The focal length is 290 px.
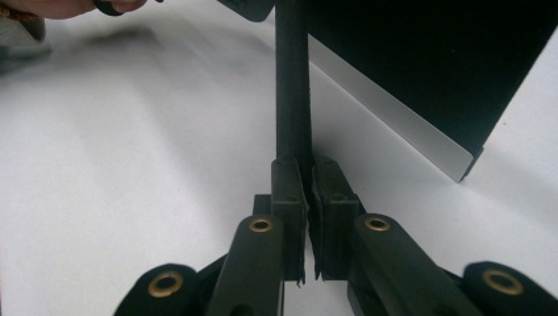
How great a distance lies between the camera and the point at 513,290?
0.166 ft

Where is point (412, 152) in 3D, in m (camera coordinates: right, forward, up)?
(0.073, 0.155, 0.003)

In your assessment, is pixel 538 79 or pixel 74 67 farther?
pixel 74 67

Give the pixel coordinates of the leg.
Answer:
(290, 86)

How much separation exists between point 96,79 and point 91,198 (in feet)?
0.36

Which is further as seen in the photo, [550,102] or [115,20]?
[115,20]

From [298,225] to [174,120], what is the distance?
0.14 meters

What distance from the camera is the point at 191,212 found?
145 millimetres

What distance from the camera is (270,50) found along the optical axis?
0.22m

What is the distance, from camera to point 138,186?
0.518 ft

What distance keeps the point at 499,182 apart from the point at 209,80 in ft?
0.60

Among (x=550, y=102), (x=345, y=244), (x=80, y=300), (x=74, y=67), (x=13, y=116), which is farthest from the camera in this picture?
(x=74, y=67)

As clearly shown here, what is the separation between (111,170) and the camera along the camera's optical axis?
16.6cm

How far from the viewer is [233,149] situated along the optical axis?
16.7 centimetres

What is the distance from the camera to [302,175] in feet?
0.32

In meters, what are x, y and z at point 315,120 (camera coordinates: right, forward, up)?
(0.022, 0.175, 0.023)

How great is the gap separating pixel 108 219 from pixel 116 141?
2.15 inches

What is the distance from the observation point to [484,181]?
14.1 cm
